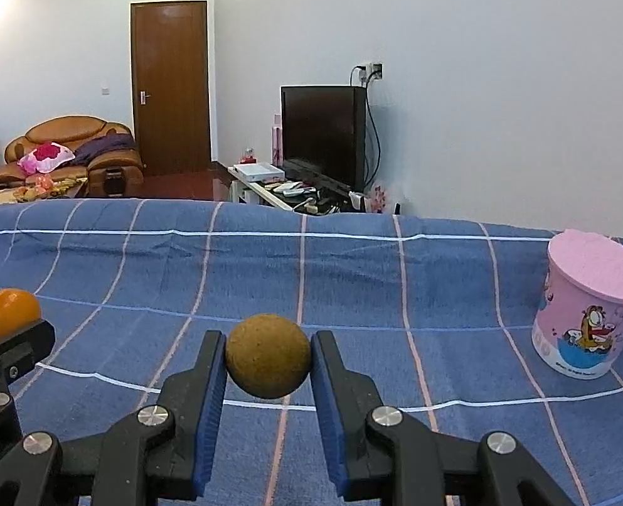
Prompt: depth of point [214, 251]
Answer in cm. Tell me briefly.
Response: Measured from the camera, point [214, 251] is 34.9 centimeters away.

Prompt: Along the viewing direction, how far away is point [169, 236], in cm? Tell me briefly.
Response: Point [169, 236] lies at roughly 35.6 centimeters from the camera.

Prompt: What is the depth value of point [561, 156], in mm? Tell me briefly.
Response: From the viewpoint of this photo, point [561, 156] is 871 millimeters away.

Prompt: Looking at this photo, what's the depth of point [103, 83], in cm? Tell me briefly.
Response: Seen from the camera, point [103, 83] lies at a depth of 342.5 centimeters.

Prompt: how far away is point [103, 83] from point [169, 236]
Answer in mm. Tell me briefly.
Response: In the real scene, point [169, 236] and point [103, 83] are separated by 4126 millimeters, point to point.

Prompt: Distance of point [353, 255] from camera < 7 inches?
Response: No.

